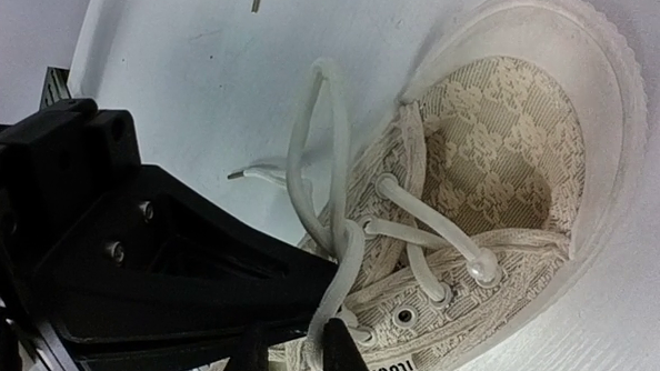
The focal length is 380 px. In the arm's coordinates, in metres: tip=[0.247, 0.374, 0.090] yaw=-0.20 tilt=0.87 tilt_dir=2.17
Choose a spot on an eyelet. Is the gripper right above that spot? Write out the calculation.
Eyelet: pixel (407, 316)
Where the gripper would land: (372, 298)
Offset right in the image ≈ 0.011 m
Offset up in the image ≈ -0.006 m
Image right, in the arm's axes = (cos(yaw), sin(yaw)) = (cos(-0.20), sin(-0.20)) = (0.980, -0.199)
Image up, in the arm's axes = (-sin(yaw), cos(yaw)) = (0.199, 0.980)
Move = offset right × image right + offset up × image up = 0.011 × (0.980, -0.199) + (-0.006) × (0.199, 0.980) = (0.010, -0.008) m
Goal = tip + move = (0.247, 0.374) + (0.010, -0.008) = (0.257, 0.366) m
Length of the move = √(0.010² + (-0.008)²) = 0.013 m
Lined up (within 0.02 m)? 0.013 < 0.02, so yes
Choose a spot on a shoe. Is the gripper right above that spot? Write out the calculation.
Shoe: pixel (488, 194)
Where the gripper would land: (372, 298)
Offset right in the image ≈ 0.034 m
Offset up in the image ≈ 0.034 m
Image right, in the arm's axes = (cos(yaw), sin(yaw)) = (cos(-0.20), sin(-0.20)) = (0.980, -0.199)
Image up, in the arm's axes = (-sin(yaw), cos(yaw)) = (0.199, 0.980)
Move = offset right × image right + offset up × image up = 0.034 × (0.980, -0.199) + 0.034 × (0.199, 0.980) = (0.040, 0.027) m
Goal = tip + move = (0.247, 0.374) + (0.040, 0.027) = (0.287, 0.401) m
Length of the move = √(0.040² + 0.027²) = 0.048 m
Lined up (within 0.02 m)? 0.048 ≥ 0.02, so no
